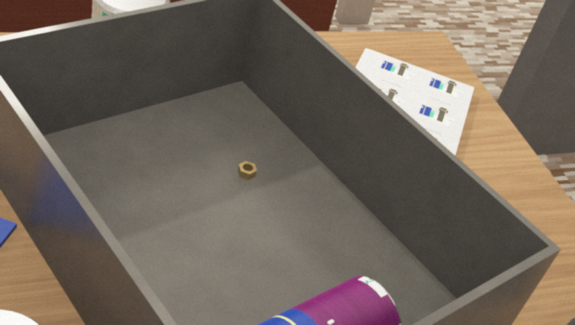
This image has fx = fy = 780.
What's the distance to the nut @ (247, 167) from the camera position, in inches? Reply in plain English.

30.1 inches.

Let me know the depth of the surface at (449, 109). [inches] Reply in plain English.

That's 35.6 inches.

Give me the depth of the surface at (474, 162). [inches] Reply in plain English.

It's about 33.6 inches away.

